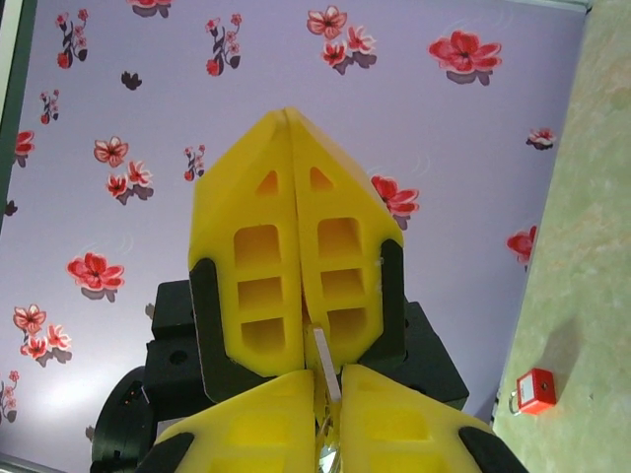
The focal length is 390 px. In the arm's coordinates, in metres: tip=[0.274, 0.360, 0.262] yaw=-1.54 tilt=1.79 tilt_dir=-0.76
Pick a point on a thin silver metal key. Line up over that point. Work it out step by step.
Thin silver metal key: at (321, 353)
Spot straight below the gripper: (325, 387)
Error right in the picture ≈ 0.007 m
Error up in the picture ≈ -0.010 m (as if seen from straight overhead; perspective puts the point's pixel above the landing spot)
Picture right, in the arm's axes = (cos(yaw), sin(yaw)) = (cos(-1.54), sin(-1.54)) = (0.031, -1.000)
Picture up, in the arm's axes = (-sin(yaw), cos(yaw)) = (1.000, 0.031)
Move = error right · picture right + error up · picture up = 0.007 · (0.031, -1.000) + (-0.010) · (1.000, 0.031) = (-0.010, -0.007) m
New position = tip + move = (0.274, 0.360) + (-0.010, -0.007) = (0.264, 0.353) m
Distance to move = √((-0.010)² + (-0.007)²) = 0.012 m
Lined up before moving (within 0.02 m)? 0.012 < 0.02, so yes
